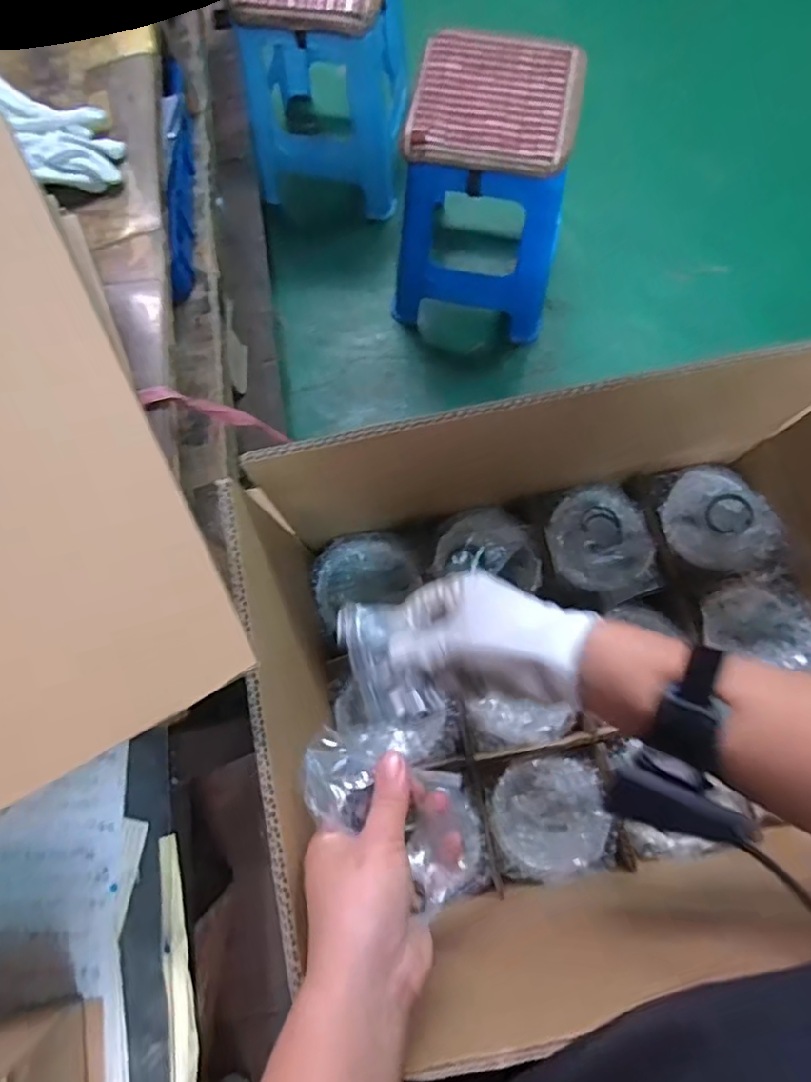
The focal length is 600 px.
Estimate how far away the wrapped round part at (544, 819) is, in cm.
52.0
